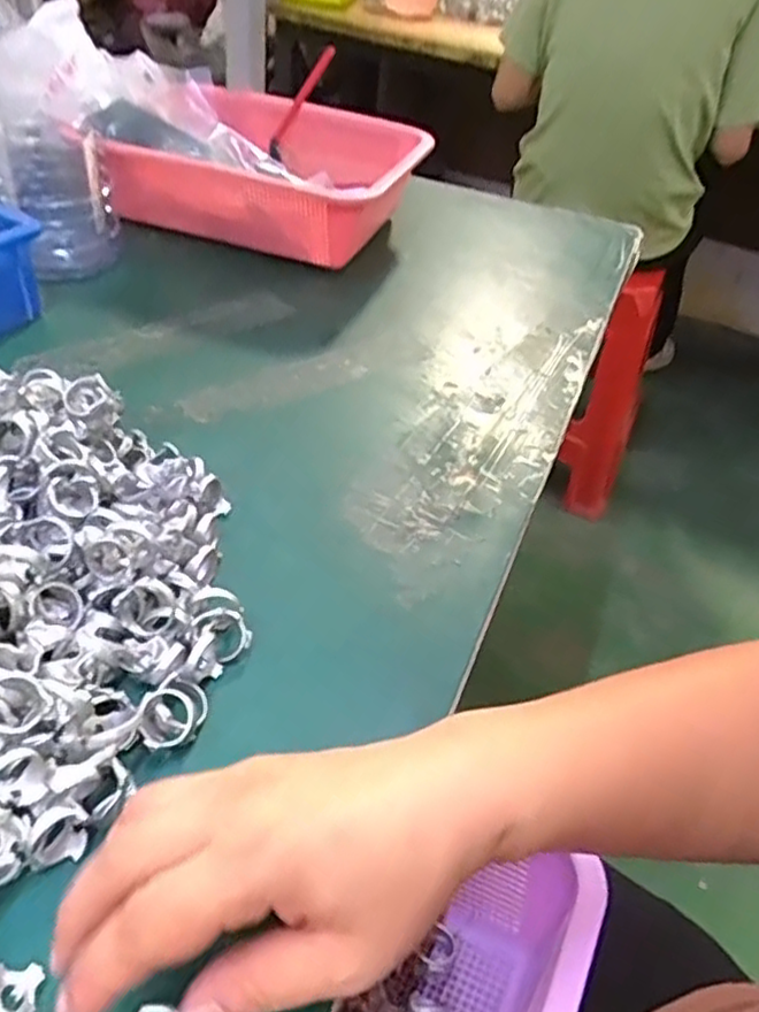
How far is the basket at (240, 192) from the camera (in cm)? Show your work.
Edges: (99, 144), (393, 213)
Actual span ≈ 29.3 cm
Span in the image = √((393 − 99)² + (213 − 144)²) = 302 px
Focal length ≈ 760 px
Distance from the camera = focal length × actual span ÷ span in the image = 760 × 29.3 ÷ 302 = 73.7 cm
